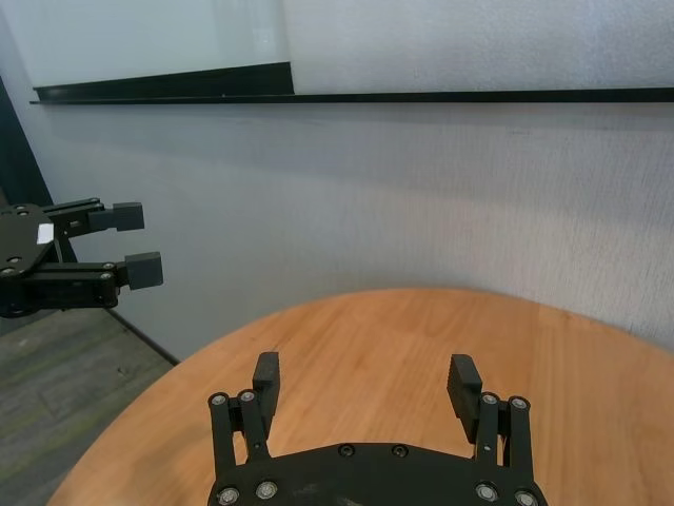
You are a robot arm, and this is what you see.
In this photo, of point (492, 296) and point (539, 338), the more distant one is point (492, 296).
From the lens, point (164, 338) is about 163.4 cm away.
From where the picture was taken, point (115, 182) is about 130.9 cm away.
